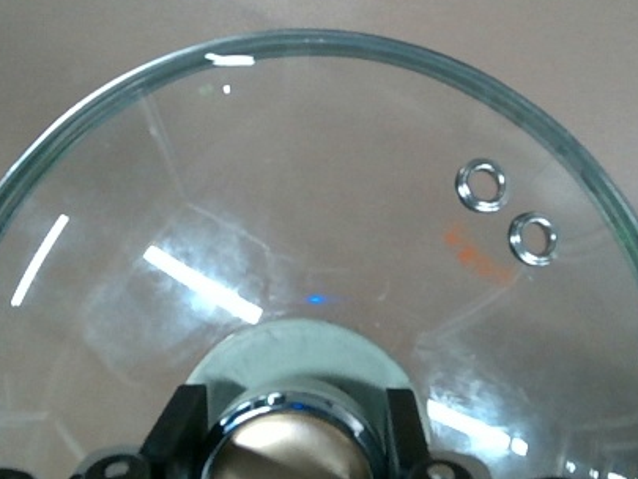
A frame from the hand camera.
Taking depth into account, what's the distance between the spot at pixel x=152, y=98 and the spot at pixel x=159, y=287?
0.066 m

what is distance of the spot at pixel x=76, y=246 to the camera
0.214 m

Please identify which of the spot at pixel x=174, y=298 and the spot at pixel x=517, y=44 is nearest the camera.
the spot at pixel x=174, y=298

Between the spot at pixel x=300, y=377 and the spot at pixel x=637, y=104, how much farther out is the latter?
0.187 m

